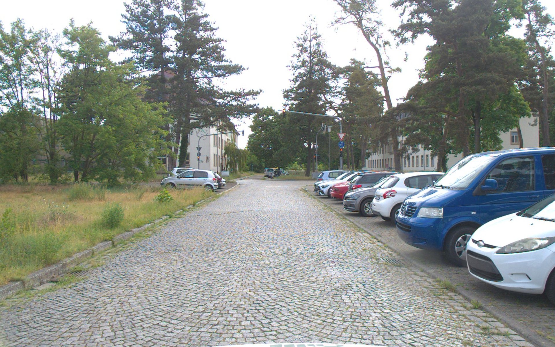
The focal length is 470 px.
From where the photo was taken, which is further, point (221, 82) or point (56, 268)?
point (221, 82)

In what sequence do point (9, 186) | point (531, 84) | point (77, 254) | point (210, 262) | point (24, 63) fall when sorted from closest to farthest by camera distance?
point (210, 262)
point (77, 254)
point (9, 186)
point (24, 63)
point (531, 84)

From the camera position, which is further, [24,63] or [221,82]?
[221,82]

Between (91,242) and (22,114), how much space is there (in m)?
20.4

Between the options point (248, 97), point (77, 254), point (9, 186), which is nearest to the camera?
point (77, 254)

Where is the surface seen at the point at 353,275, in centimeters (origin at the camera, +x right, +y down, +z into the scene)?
(109, 153, 715)

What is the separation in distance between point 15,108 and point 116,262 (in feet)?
74.2

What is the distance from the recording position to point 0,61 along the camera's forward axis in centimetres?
2804

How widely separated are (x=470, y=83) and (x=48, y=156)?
27.6m

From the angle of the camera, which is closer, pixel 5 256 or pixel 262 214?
pixel 5 256

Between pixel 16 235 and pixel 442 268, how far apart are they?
7.64m

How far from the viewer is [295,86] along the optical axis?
7692 cm

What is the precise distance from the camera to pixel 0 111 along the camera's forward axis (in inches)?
1163

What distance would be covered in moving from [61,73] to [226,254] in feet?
93.7

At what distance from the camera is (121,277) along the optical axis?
695 centimetres

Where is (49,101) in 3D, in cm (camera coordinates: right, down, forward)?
(-1477, -421, 2970)

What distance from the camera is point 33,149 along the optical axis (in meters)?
27.7

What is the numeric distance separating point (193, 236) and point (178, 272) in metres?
3.75

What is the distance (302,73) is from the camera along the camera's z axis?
7382 cm

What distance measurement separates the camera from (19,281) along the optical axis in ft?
21.2

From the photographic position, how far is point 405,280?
23.1 feet

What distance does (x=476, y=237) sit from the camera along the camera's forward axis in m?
6.61

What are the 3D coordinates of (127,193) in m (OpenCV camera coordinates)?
(-8.83, 1.23, 26.58)
